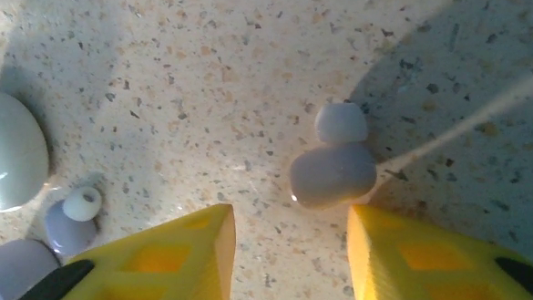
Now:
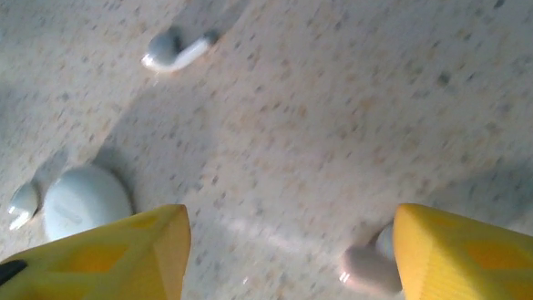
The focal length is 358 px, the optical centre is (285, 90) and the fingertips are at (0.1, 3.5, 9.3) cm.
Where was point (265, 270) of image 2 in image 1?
[199, 190]
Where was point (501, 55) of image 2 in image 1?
out of view
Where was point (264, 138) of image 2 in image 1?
[173, 17]
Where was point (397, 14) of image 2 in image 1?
out of view
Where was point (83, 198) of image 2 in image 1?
out of view
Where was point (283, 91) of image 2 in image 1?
out of view
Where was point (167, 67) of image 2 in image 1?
out of view
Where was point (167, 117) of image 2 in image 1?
[61, 13]
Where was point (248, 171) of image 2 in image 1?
[161, 65]
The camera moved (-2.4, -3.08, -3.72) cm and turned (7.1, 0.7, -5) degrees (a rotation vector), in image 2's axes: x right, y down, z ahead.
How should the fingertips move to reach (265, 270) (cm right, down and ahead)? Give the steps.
Same point in image 1: (199, 190)
Lens distortion: small
Without the rotation = (199, 190) rotated by (-7.1, -0.7, 5) degrees = (180, 232)
Parallax in x = 180 - 265 = -85 px
Pixels from centre = 180 - 285 = -105 px
Depth = (focal length * move right - pixels from centre * move ahead) / parallax = (358 * (-2.4) - (-105) * (-3.72)) / (-85) = (-859.2 - 390.6) / (-85) = -1249.8 / (-85) = 14.7 cm
Right of the camera = (x - centre x) * depth / focal length = (265 - 285) * 14.7 / 358 = -0.8 cm
Down from the camera = (y - centre y) * depth / focal length = (270 - 90) * 14.7 / 358 = 7.4 cm
From the fingertips = (right, down, depth) - fingertips = (-0.8, 7.4, 14.7) - (0.1, 3.5, 9.3) = (-0.9, 3.9, 5.4) cm
Between the fingers? no
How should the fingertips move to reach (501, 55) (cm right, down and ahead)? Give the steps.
Same point in image 1: out of view, so can't triangulate
Depth by eye: about 10.8 cm
Right of the camera = (x - centre x) * depth / focal length = (501 - 285) * 10.8 / 358 = 6.5 cm
Down from the camera = (y - centre y) * depth / focal length = (55 - 90) * 10.8 / 358 = -1.1 cm
From the fingertips = (right, down, depth) - fingertips = (6.5, -1.1, 10.8) - (0.1, 3.5, 9.3) = (6.4, -4.6, 1.5) cm
Between the fingers? no
